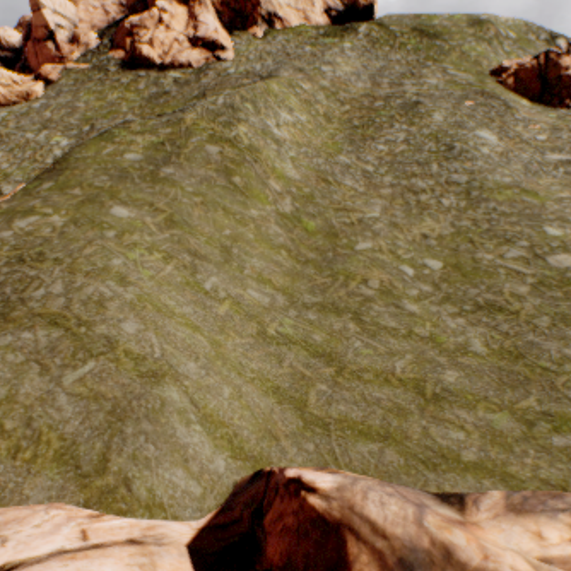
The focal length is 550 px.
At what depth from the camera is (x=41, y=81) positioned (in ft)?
206

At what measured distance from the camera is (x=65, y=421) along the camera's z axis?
13.4 meters

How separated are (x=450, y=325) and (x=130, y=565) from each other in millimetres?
16139

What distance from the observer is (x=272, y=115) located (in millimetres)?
39909

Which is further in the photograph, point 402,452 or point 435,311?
point 435,311

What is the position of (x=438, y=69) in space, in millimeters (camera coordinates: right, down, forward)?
(15293, -21346, 60715)

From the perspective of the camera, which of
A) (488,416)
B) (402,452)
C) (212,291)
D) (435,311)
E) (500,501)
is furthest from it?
(435,311)

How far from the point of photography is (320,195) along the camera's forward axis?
32.3 m

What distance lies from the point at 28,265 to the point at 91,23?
64.6 m

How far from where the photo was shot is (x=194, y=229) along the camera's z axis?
24.7m

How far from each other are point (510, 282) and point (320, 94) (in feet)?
104

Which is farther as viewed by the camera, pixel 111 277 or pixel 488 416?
pixel 111 277

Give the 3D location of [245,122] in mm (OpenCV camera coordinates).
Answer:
(-2674, -10007, 36426)

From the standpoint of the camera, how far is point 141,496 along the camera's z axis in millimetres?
11908

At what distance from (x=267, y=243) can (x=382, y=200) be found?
9.80 m

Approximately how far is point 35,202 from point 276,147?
1551cm

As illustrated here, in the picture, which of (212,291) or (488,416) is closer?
(488,416)

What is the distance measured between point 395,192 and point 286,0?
47.5m

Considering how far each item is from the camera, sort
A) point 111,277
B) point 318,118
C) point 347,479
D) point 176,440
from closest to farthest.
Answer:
point 347,479, point 176,440, point 111,277, point 318,118

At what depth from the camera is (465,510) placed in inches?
427

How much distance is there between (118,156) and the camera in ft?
103

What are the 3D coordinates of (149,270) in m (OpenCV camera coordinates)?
(-5.11, -0.44, 20.40)

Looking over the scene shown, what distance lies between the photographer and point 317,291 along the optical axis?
23703 millimetres
